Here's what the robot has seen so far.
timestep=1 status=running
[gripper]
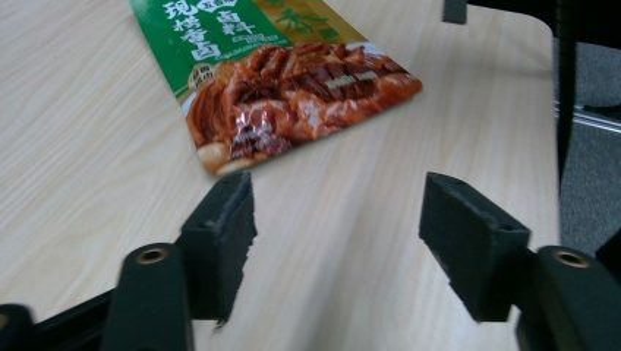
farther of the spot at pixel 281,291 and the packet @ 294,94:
the packet @ 294,94
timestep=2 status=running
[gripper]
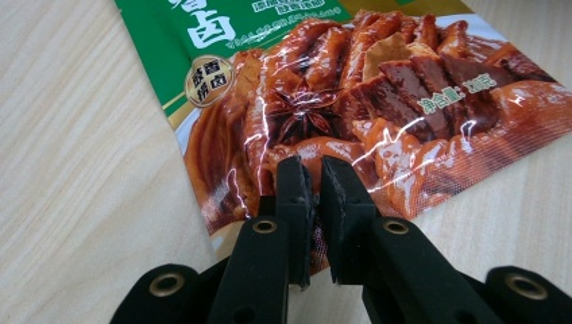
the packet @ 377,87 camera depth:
12.4 cm
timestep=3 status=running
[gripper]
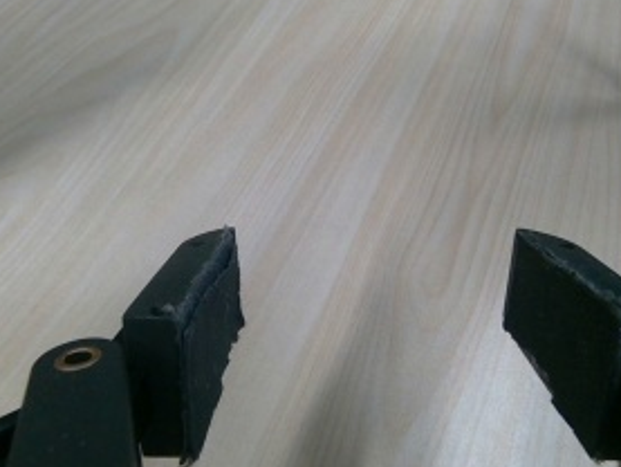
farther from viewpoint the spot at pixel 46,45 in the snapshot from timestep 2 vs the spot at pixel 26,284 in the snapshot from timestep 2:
the spot at pixel 46,45 in the snapshot from timestep 2
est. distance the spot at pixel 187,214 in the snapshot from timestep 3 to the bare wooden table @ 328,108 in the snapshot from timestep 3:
8.4 cm
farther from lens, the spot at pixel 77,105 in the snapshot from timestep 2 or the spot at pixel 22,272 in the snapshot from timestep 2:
the spot at pixel 77,105 in the snapshot from timestep 2
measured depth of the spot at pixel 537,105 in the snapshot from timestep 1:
22.4 cm
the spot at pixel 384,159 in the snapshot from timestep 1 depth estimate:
20.0 cm
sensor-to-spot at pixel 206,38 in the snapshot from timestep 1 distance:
26.0 cm
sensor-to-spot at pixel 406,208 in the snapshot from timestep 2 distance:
10.9 cm
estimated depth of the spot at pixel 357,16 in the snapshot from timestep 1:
29.1 cm
